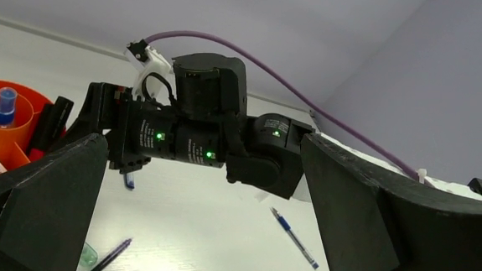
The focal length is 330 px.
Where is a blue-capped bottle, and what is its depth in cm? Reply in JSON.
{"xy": [2, 115], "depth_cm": 36.6}
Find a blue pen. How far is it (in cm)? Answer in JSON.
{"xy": [277, 216], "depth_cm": 65.8}
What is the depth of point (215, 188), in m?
0.627
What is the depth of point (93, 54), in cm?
71.6
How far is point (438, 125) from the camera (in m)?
0.821
